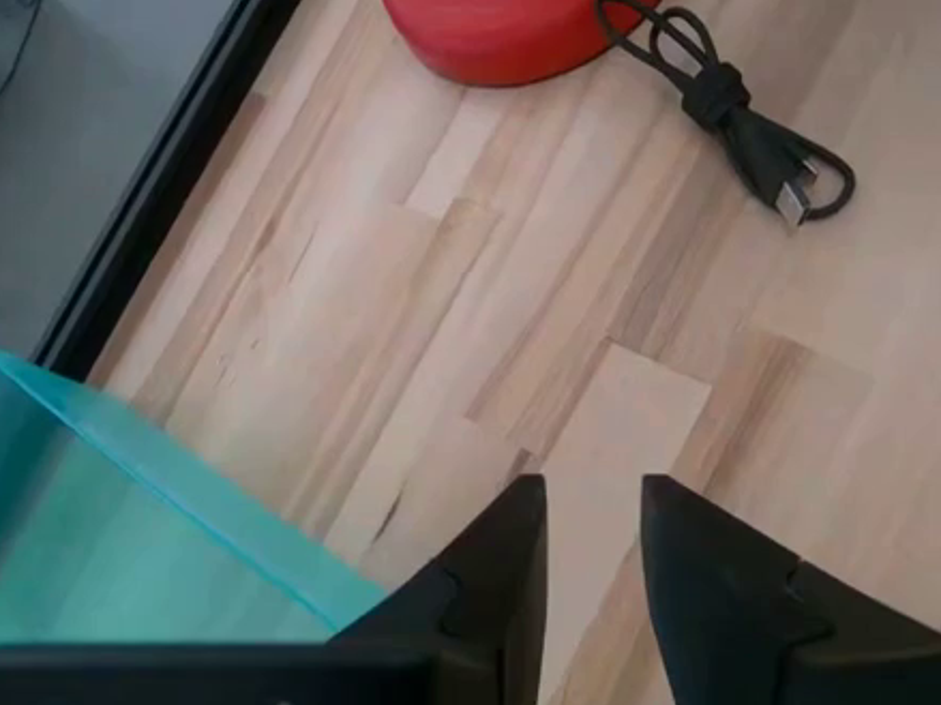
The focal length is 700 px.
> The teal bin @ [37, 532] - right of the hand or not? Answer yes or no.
no
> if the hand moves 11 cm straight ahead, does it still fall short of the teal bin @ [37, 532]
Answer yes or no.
yes
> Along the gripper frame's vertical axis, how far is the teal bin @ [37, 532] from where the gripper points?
13.0 cm down
